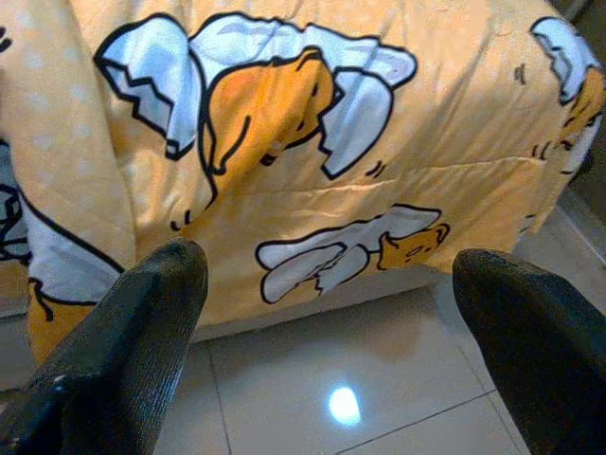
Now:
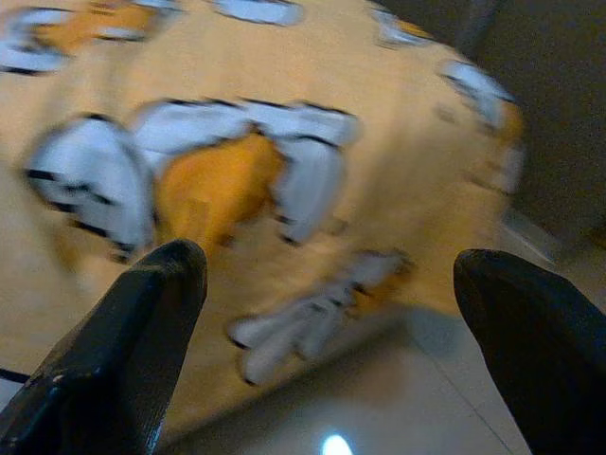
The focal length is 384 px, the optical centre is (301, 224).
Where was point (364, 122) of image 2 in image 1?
[425, 66]
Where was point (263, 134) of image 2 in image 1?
[319, 60]
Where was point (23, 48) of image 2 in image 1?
out of view
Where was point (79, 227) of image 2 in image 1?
[136, 119]
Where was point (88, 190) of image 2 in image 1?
[149, 84]
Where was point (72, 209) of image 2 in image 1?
[132, 100]
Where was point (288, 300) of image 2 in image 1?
[315, 231]
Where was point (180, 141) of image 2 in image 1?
[238, 54]
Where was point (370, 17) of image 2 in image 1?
out of view
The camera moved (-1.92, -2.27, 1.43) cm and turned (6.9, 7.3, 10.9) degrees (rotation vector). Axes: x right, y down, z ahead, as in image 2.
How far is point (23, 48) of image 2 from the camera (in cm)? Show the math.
Match in image 1: out of view, so can't triangulate
Depth ≈ 33.5 cm
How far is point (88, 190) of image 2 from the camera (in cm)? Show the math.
Match in image 1: (149, 84)
Lens distortion: small
With the camera's turn undone = (149, 84) rotated by (-6.9, -7.3, -10.9) degrees = (75, 163)
Parallax in y = 163 - 190 = -27 px
Pixels from centre = 163 - 224 = -61 px
Depth = (focal length × move down - pixels from centre × move ahead) / parallax = (384 × (-2.27) - (-61) × 1.43) / (-27) = (-871.68 - (-87.23)) / (-27) = -784.45 / (-27) = 29.1 cm
